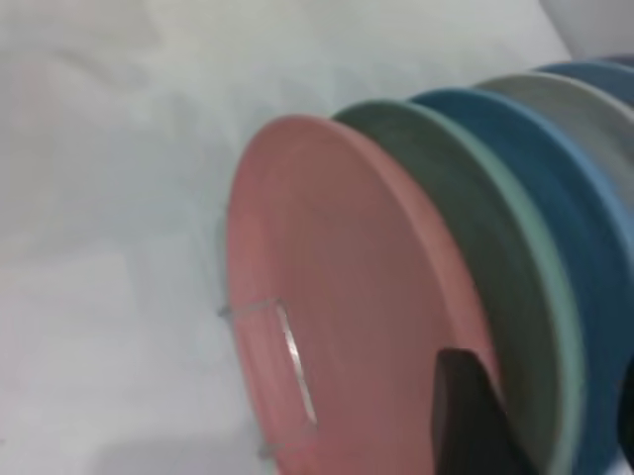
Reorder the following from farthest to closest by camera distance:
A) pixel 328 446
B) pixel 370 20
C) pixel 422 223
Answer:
1. pixel 370 20
2. pixel 328 446
3. pixel 422 223

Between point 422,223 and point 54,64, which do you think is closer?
point 422,223

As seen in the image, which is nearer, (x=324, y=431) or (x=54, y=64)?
(x=324, y=431)

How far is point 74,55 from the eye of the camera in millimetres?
383

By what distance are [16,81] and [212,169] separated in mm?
127

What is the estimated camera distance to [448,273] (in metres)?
0.197

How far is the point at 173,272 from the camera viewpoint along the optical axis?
1.186 ft

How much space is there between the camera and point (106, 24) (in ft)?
1.303

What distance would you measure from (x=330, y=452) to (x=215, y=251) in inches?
5.58

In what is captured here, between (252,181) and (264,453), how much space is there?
158 mm

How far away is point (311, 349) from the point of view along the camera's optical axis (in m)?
0.301

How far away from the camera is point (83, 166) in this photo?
36.4 centimetres

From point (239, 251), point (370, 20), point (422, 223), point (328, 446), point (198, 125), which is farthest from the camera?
point (370, 20)

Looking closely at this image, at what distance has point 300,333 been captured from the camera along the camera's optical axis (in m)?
0.309

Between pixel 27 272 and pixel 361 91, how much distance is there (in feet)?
0.842

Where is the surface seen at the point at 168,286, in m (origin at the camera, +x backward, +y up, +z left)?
(-0.358, -0.026, 0.085)

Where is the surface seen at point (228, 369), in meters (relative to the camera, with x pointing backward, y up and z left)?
(-0.354, -0.075, 0.049)

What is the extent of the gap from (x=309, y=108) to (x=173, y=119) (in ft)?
0.314

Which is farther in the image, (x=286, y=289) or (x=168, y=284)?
(x=168, y=284)

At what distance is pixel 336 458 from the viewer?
0.293 meters

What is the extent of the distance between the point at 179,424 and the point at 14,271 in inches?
4.88

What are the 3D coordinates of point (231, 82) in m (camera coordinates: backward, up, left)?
(-0.413, 0.110, 0.055)

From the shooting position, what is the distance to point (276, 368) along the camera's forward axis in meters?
0.334
